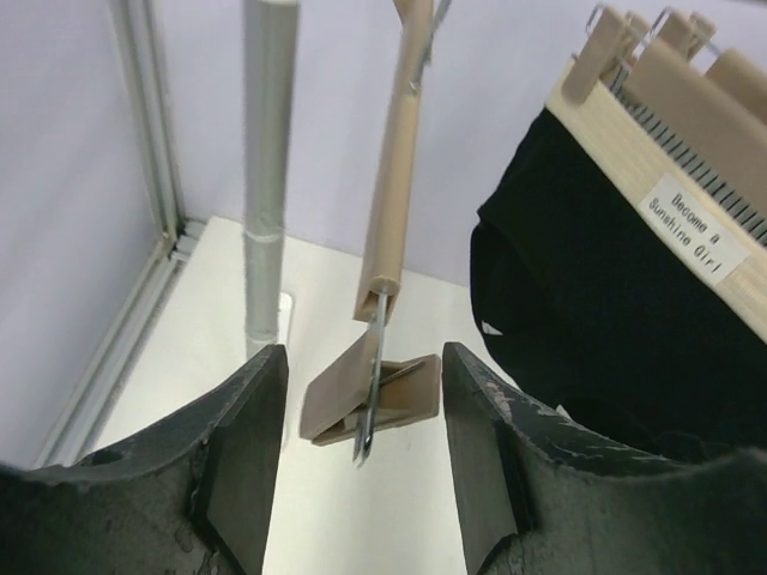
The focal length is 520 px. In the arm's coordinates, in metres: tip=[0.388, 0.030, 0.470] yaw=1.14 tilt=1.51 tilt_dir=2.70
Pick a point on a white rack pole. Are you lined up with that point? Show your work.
White rack pole: pixel (276, 62)
Spot straight below the gripper: (364, 353)
Error right in the image ≈ -0.038 m
Error up in the image ≈ 0.104 m
Image right, in the arm's axes = (cos(yaw), sin(yaw)) = (cos(1.14), sin(1.14)) = (0.418, 0.909)
Image up, in the arm's axes = (-sin(yaw), cos(yaw)) = (-0.909, 0.418)
Move = error right * image right + error up * image up = -0.038 * (0.418, 0.909) + 0.104 * (-0.909, 0.418) = (-0.110, 0.009) m
Target = tip + move = (0.388, 0.030) + (-0.110, 0.009) = (0.278, 0.039) m
Length of the move = sqrt((-0.110)^2 + 0.009^2) = 0.110 m
Lined up (within 0.02 m)? 0.110 >= 0.02, so no
